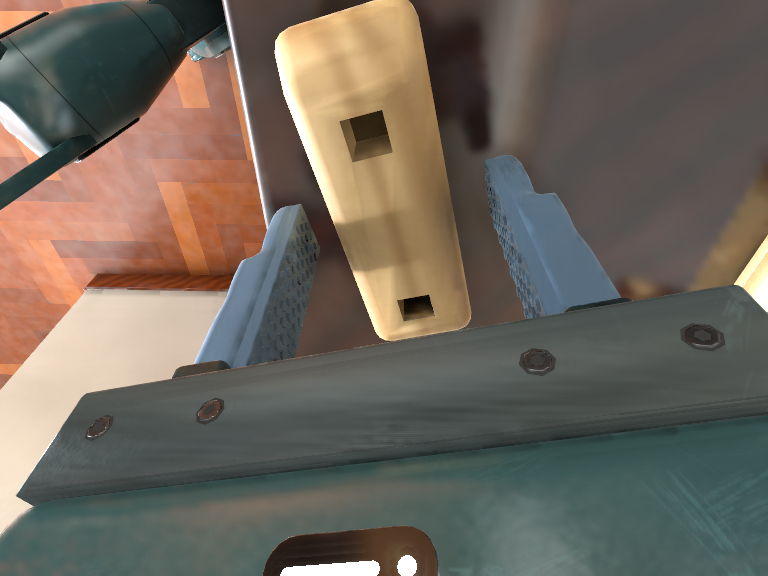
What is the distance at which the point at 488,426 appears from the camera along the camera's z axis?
5.3cm

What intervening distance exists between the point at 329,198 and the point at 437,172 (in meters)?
0.032

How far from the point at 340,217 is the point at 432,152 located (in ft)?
0.110

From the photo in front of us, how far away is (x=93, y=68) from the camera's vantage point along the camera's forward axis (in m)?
0.401

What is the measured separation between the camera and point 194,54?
33.62 inches

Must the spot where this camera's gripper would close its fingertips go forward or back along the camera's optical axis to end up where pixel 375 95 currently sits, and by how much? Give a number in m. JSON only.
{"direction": "back", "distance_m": 0.043}

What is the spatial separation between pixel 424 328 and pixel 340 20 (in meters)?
0.101

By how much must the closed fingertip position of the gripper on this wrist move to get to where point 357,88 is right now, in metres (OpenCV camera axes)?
(-0.011, -0.021, -0.044)

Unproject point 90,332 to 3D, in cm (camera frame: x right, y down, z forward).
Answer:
(-82.4, 12.5, 119.5)

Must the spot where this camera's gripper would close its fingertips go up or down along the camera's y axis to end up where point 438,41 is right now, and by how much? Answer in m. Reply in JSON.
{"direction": "up", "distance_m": 0.052}

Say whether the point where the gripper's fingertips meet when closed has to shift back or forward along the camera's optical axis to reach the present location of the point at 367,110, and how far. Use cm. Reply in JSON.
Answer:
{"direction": "back", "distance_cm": 4.1}

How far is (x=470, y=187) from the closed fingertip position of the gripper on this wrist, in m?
0.040

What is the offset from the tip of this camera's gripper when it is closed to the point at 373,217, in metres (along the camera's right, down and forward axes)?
(-0.007, 0.007, -0.021)

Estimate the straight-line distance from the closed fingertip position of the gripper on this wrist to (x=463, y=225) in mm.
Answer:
45

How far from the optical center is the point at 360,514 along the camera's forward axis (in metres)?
0.048

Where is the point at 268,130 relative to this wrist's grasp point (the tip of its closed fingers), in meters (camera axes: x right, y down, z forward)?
(-0.047, -0.030, 0.009)

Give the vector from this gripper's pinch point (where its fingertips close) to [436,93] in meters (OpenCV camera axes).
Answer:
(0.014, -0.040, -0.001)

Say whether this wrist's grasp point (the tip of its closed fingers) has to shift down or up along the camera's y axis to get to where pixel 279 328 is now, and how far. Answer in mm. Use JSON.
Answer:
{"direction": "down", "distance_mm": 39}

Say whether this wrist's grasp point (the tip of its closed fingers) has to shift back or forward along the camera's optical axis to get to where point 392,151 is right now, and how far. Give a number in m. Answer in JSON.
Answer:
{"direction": "back", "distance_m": 0.034}

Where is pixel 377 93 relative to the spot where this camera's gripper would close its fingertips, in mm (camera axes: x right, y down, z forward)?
(-6, -20, -44)
